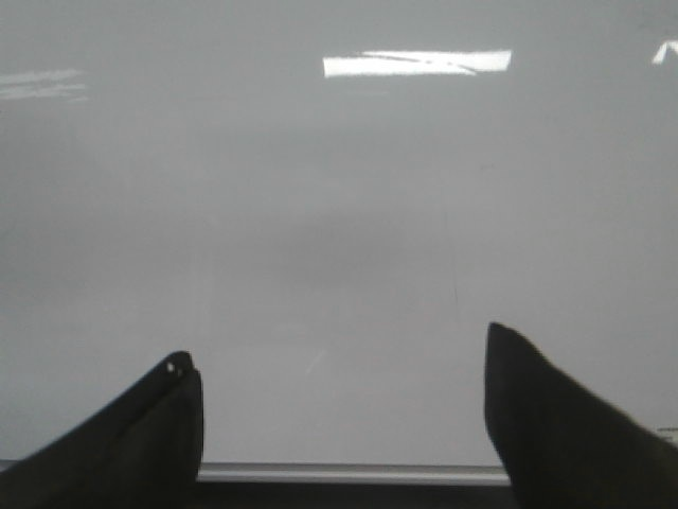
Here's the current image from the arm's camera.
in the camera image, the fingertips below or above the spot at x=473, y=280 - below
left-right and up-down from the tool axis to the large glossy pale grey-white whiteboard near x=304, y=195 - 2.7 cm to the left / 2.9 cm down
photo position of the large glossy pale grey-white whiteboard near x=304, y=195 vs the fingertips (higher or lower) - higher
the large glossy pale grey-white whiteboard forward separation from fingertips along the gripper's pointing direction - 26.3 cm
